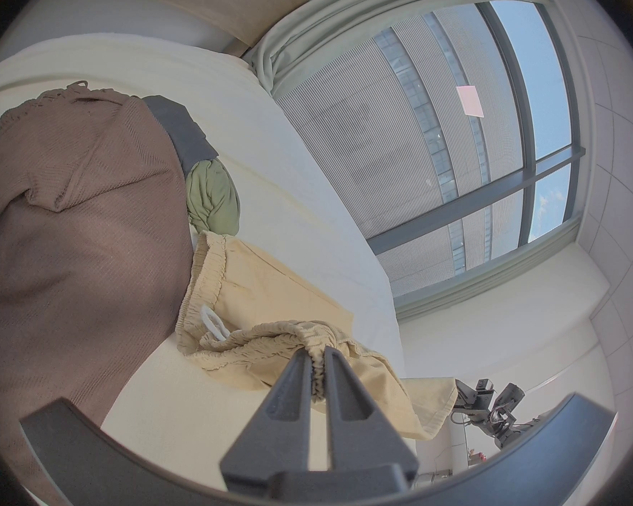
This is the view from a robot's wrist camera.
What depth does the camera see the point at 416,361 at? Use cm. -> 167.2 centimetres.
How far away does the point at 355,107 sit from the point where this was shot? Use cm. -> 93.8 centimetres.
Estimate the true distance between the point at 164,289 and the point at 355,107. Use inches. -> 49.8 inches.
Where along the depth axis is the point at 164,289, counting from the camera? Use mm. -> 149 millimetres.
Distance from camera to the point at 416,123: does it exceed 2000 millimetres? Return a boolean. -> False
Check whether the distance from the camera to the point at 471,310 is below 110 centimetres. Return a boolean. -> False
